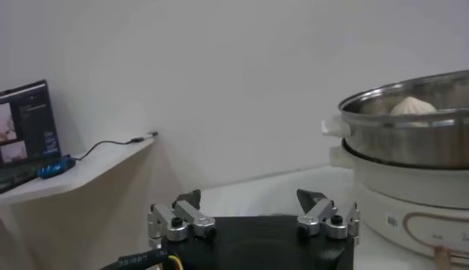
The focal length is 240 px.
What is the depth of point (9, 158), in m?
0.781
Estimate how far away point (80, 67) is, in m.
0.766
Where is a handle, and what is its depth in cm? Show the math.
Location: (335, 128)
Edges: (321, 129), (348, 125)
Size in the image = √((348 − 321)² + (129 − 125)²) = 27 px
Physical size ≈ 4.5 cm
Distance from the camera = focal length × physical size / size in the image = 240 × 4.5 / 27 = 40.0 cm
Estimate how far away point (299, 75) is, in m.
0.687
